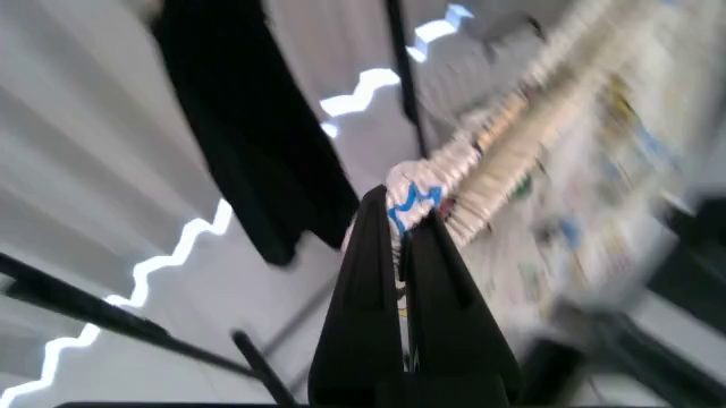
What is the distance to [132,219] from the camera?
3.585 feet

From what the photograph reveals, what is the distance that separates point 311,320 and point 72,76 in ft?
2.825

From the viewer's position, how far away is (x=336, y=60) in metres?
1.322

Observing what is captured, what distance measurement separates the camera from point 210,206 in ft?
4.132

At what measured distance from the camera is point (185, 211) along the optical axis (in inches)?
47.78

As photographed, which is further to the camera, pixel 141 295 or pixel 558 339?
pixel 141 295

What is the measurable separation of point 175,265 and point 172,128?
0.505 meters

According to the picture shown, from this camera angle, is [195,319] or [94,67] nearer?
[94,67]

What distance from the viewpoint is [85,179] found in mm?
955

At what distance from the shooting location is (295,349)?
1086mm

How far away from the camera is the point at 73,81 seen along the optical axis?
82.6 centimetres

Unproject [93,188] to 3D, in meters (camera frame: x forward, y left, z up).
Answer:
(0.981, 0.705, 0.056)

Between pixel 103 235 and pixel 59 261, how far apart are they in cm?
12.5

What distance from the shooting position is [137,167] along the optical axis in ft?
3.376

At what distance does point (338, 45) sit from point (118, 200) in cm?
85.6

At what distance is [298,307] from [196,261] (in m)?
0.430

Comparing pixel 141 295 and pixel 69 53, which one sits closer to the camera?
pixel 69 53

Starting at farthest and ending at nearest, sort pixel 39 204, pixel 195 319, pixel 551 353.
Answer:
pixel 195 319 → pixel 39 204 → pixel 551 353

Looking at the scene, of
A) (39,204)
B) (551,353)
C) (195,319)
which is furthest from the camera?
(195,319)

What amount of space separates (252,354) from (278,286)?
21.8 cm

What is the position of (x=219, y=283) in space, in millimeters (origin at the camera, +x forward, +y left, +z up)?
(1248, 467, -252)

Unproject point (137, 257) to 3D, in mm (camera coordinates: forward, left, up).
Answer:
(1192, 711, -157)

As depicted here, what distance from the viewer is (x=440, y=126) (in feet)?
3.041
